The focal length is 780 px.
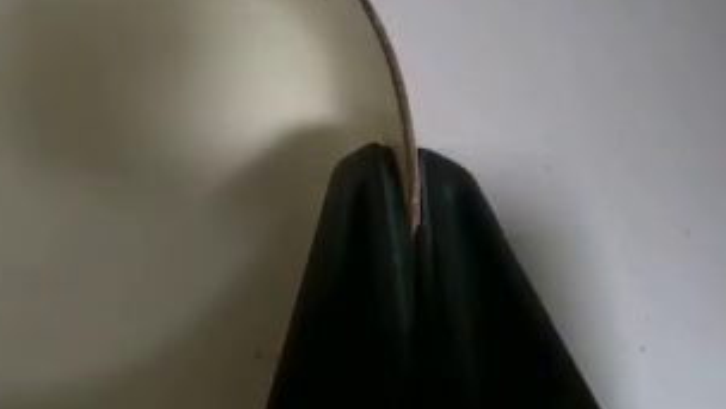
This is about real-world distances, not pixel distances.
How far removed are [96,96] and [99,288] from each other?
0.04 m

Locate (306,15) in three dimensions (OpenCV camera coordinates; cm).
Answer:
(-1.1, -3.6, 14.8)

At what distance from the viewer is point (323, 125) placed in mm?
149

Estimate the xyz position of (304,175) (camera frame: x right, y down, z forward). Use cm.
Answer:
(-1.1, -0.6, 15.0)

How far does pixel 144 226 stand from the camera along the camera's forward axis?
6.20 inches

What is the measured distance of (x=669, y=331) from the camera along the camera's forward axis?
0.452 ft

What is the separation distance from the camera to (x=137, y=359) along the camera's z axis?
153 mm

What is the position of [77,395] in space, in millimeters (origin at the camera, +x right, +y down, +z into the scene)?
(-56, 37, 152)

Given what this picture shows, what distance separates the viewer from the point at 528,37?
0.501 feet

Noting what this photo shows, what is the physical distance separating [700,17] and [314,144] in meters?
0.08

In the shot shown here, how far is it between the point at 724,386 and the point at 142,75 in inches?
4.87

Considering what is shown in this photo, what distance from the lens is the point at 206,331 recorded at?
153 millimetres

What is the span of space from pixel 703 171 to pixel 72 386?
0.414 ft

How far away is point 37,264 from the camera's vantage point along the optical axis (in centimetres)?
15.7

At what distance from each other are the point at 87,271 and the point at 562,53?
0.10 meters

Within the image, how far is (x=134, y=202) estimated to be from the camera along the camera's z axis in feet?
0.52

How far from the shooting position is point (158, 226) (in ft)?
0.52

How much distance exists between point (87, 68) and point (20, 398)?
67 millimetres
